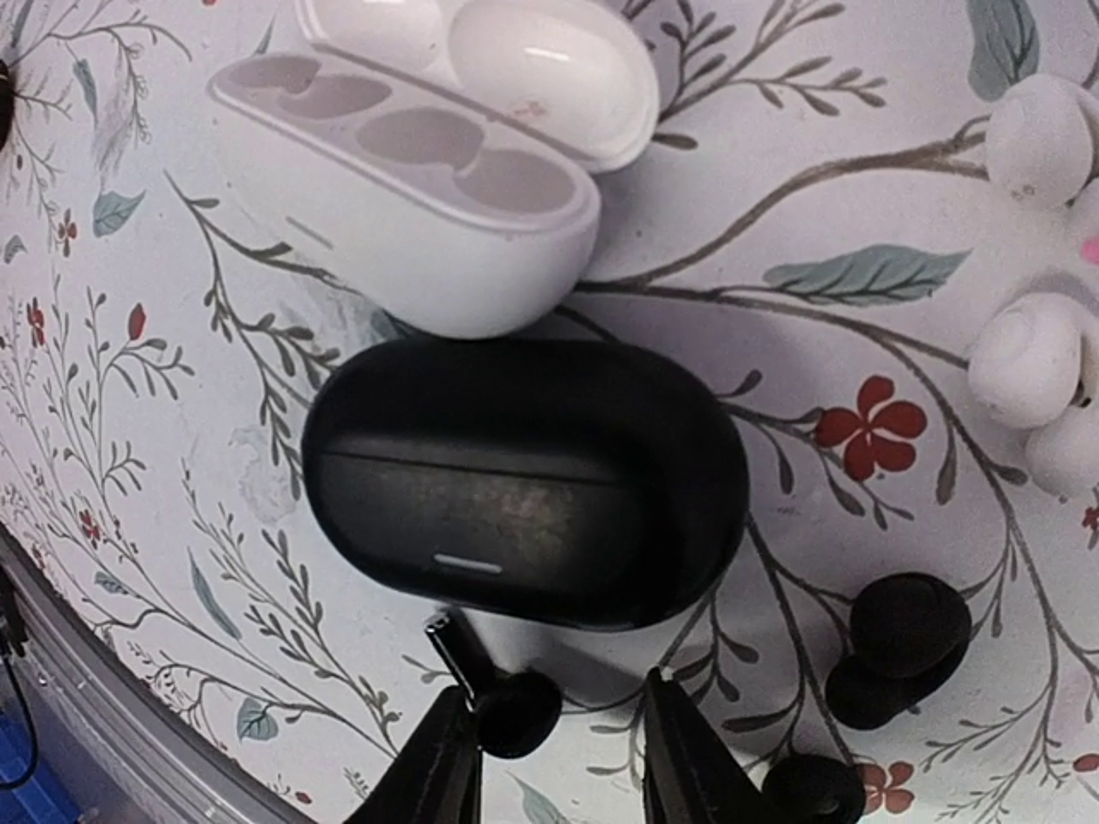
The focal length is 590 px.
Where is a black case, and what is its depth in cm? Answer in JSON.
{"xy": [555, 481], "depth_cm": 6.8}
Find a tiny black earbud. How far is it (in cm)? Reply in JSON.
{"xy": [517, 708], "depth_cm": 9.6}
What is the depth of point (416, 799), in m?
0.060
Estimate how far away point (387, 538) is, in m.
0.078
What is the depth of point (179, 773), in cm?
19.6
